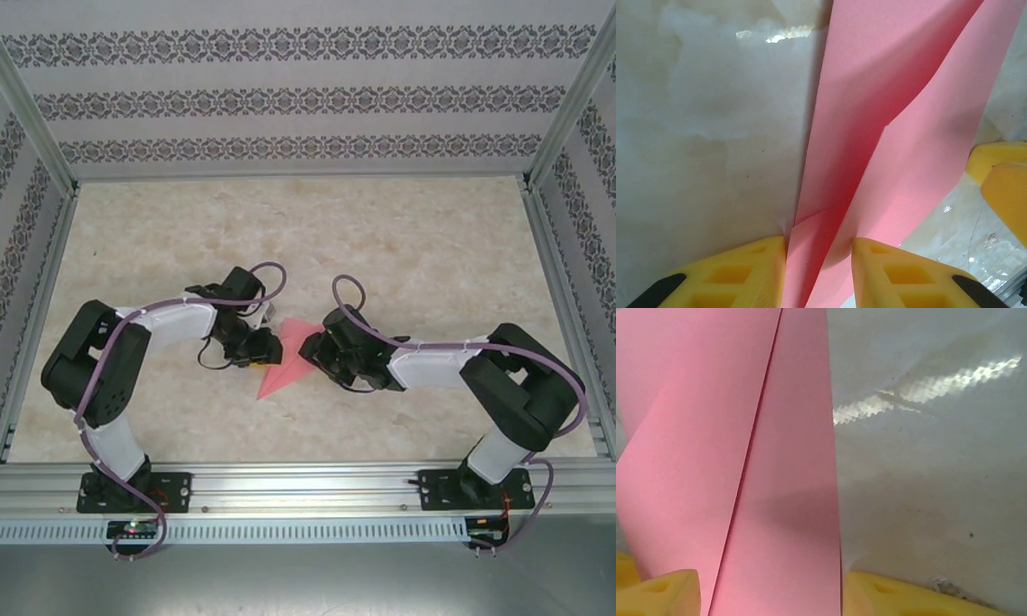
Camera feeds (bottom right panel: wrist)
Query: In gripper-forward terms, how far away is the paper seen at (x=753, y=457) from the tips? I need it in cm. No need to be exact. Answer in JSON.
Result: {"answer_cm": 2}
